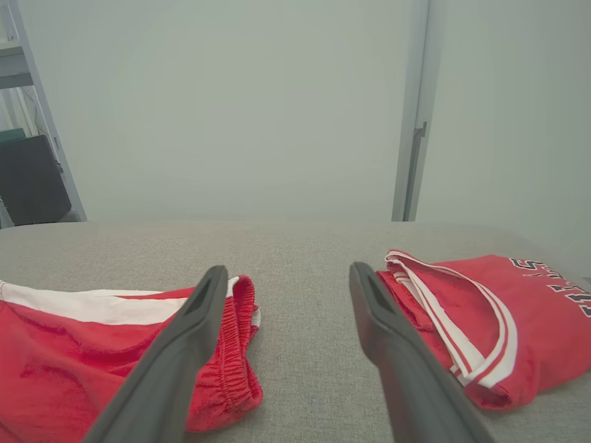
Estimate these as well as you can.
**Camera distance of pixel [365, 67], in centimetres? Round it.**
about 76 centimetres

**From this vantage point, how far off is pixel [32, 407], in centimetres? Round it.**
about 20 centimetres

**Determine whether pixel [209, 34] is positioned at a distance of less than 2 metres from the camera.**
yep

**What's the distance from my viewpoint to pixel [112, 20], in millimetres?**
about 735 millimetres

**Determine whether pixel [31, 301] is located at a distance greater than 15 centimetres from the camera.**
yep

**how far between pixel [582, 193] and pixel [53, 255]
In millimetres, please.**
about 1196 millimetres

